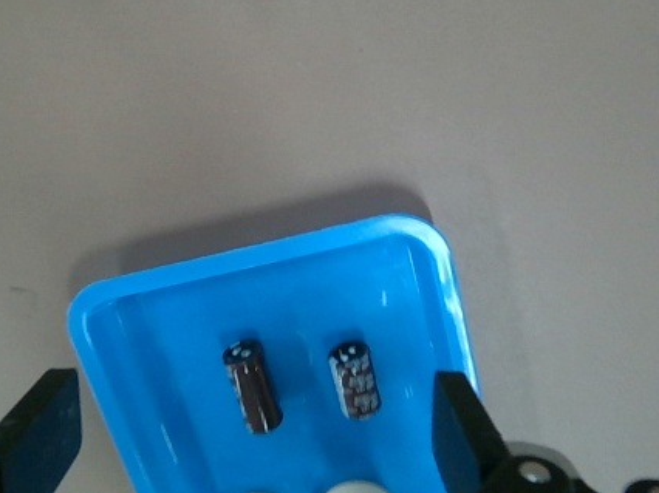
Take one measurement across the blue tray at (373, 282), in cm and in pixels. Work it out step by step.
Physical span ≈ 26.0 cm
Edges: (114, 439), (470, 360)
Span in pixels = √((470 − 114)² + (439 − 360)²) = 365 px
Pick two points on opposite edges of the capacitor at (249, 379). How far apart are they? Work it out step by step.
Physical span ≈ 6.6 cm
Edges: (239, 342), (265, 431)
Span in pixels = √((265 − 239)² + (431 − 342)²) = 93 px
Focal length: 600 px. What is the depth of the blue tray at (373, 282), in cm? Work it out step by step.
Distance from the camera = focal length × physical span / span in pixels = 600 × 26.0 / 365 = 42.7 cm
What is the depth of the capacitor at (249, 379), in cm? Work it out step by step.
Distance from the camera = focal length × physical span / span in pixels = 600 × 6.6 / 93 = 42.6 cm
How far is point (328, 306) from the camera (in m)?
0.429
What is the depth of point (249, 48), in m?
0.381
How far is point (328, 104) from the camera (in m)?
0.390
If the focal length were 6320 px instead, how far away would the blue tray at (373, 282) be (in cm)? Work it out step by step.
Distance from the camera = focal length × physical span / span in pixels = 6320 × 26.0 / 365 = 450.2 cm
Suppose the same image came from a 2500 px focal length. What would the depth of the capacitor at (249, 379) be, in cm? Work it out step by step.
Distance from the camera = focal length × physical span / span in pixels = 2500 × 6.6 / 93 = 177.4 cm
